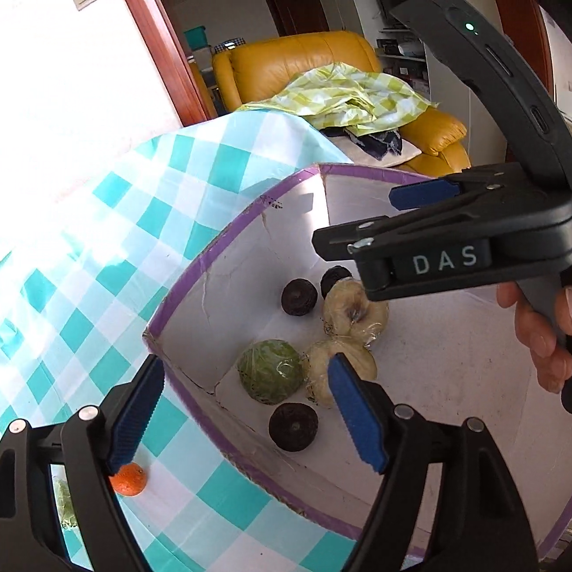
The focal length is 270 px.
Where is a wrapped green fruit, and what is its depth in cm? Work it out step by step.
Location: (270, 376)
Opposite edges: (250, 345), (292, 394)
Size in pixels = √((292 − 250)² + (394 − 345)²) = 65 px
Physical size ≈ 5.7 cm
Distance = focal length × physical size / size in pixels = 270 × 5.7 / 65 = 23.7 cm
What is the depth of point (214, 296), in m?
0.23
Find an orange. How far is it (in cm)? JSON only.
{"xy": [130, 480], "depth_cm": 18.1}
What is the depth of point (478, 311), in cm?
20.6
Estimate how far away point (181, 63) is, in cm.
44.8
